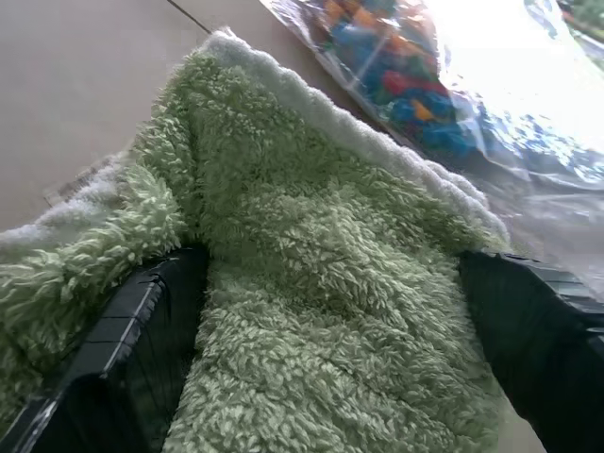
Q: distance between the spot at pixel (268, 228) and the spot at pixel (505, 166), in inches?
6
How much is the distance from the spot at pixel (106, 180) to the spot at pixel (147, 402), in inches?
2
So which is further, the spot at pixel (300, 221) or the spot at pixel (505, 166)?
spot at pixel (505, 166)
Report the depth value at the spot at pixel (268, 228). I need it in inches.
4
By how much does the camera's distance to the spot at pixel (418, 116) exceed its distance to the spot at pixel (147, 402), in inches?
5
